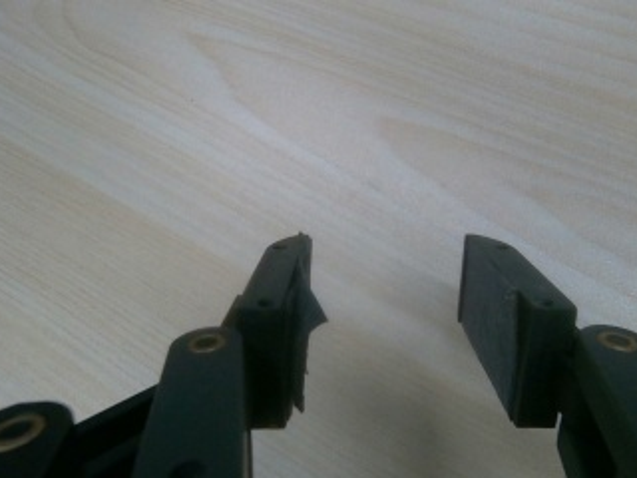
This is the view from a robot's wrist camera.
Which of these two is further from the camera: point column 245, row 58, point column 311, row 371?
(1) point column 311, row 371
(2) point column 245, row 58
2
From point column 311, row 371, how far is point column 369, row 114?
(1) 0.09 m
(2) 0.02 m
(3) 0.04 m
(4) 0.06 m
1
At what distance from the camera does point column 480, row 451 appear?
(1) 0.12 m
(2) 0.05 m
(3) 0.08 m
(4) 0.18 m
1
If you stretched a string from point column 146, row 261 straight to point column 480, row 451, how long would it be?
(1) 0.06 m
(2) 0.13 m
2
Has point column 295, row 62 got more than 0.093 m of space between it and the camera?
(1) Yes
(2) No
1
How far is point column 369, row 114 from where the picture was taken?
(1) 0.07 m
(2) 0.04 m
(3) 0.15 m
3
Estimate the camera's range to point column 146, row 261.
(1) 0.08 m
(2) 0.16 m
2
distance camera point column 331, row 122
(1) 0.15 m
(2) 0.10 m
1
